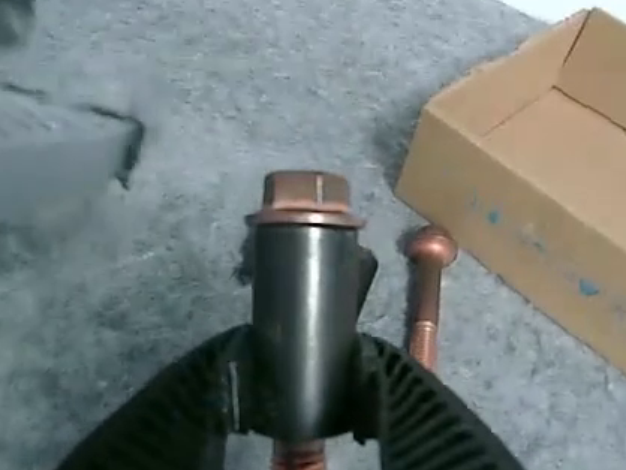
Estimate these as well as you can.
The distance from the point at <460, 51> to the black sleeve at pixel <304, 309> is 337 millimeters.
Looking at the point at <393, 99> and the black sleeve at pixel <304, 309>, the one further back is the point at <393, 99>.
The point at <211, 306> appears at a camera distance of 250 millimeters.
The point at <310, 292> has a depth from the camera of 113 millimeters.
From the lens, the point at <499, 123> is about 355 millimeters away.
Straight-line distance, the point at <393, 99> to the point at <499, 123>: 58 millimeters.
